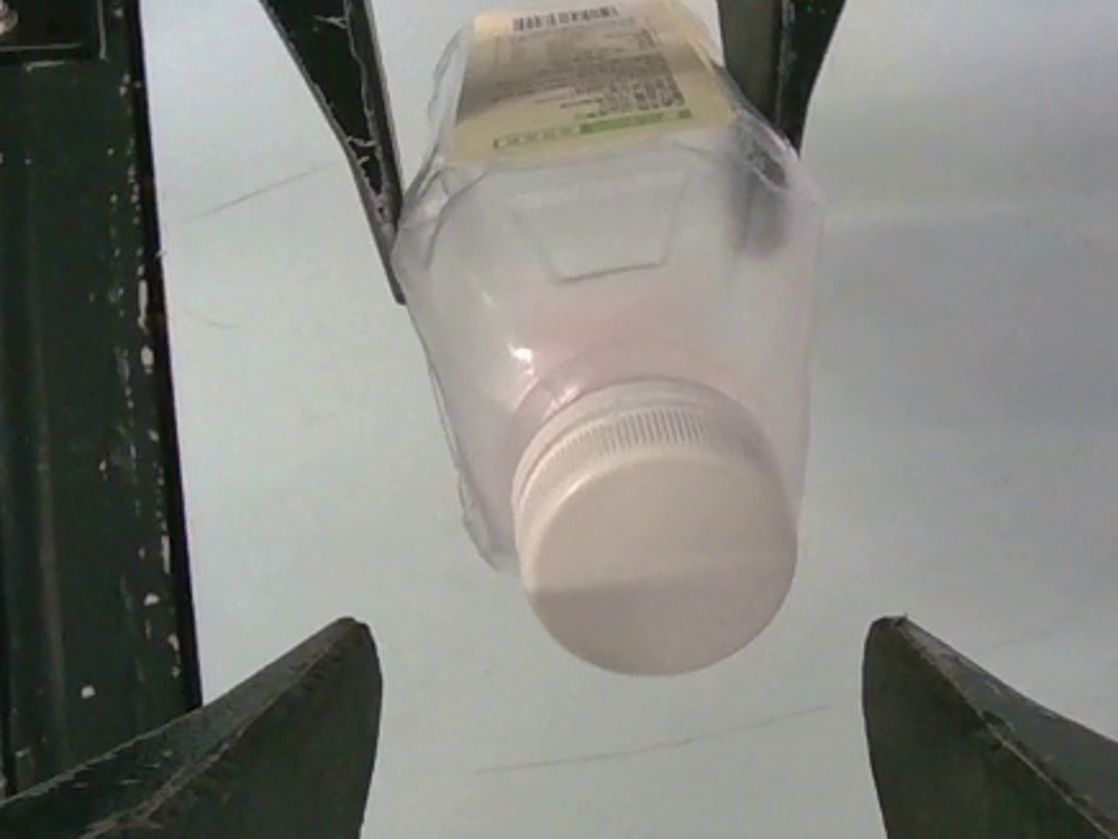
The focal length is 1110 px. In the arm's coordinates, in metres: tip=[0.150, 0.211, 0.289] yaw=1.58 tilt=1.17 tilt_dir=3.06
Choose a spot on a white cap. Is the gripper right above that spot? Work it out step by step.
White cap: pixel (655, 511)
Where the gripper would land: (608, 646)
Offset right in the picture ≈ 0.004 m
Offset up in the picture ≈ 0.016 m
Picture right, in the arm's axes = (cos(yaw), sin(yaw)) = (cos(1.58), sin(1.58)) = (-0.009, 1.000)
Picture up, in the arm's axes = (-sin(yaw), cos(yaw)) = (-1.000, -0.009)
Move = offset right × picture right + offset up × picture up = 0.004 × (-0.009, 1.000) + 0.016 × (-1.000, -0.009) = (-0.016, 0.004) m
Target = tip + move = (0.150, 0.211) + (-0.016, 0.004) = (0.134, 0.215) m
Length of the move = √((-0.016)² + 0.004²) = 0.016 m
Lined up (within 0.02 m)? 0.016 < 0.02, so yes
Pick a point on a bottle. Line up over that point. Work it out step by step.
Bottle: pixel (609, 209)
Where the gripper would land: (608, 646)
Offset right in the picture ≈ 0.001 m
Offset up in the picture ≈ 0.071 m
Picture right, in the arm's axes = (cos(yaw), sin(yaw)) = (cos(1.58), sin(1.58)) = (-0.009, 1.000)
Picture up, in the arm's axes = (-sin(yaw), cos(yaw)) = (-1.000, -0.009)
Move = offset right × picture right + offset up × picture up = 0.001 × (-0.009, 1.000) + 0.071 × (-1.000, -0.009) = (-0.071, 0.000) m
Target = tip + move = (0.150, 0.211) + (-0.071, 0.000) = (0.079, 0.211) m
Length of the move = √((-0.071)² + 0.000²) = 0.071 m
Lined up already (within 0.02 m)? 0.071 ≥ 0.02, so no
